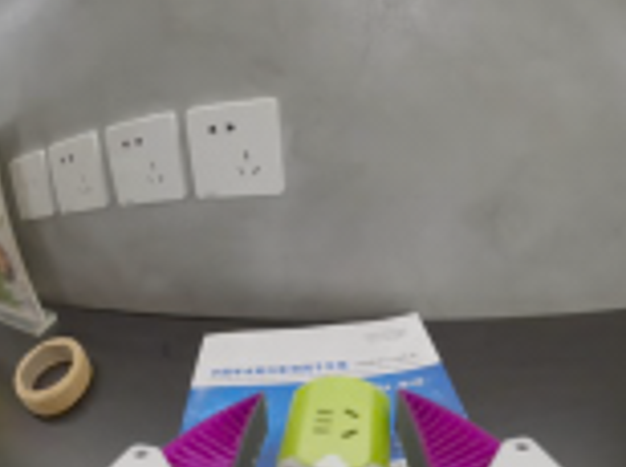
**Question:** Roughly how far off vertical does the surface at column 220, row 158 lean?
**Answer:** approximately 1 degree

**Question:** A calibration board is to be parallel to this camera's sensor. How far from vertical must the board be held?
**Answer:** approximately 23 degrees

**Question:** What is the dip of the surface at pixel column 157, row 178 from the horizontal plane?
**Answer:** approximately 90 degrees

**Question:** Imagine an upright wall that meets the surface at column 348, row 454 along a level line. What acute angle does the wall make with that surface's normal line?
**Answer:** approximately 3 degrees

